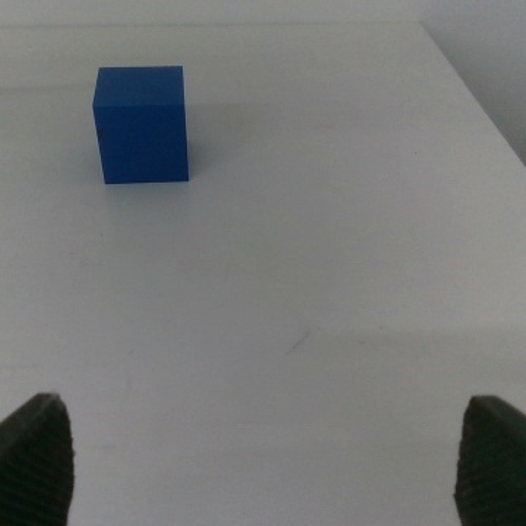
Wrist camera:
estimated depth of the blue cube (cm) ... 37
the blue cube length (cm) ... 7
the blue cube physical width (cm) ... 5
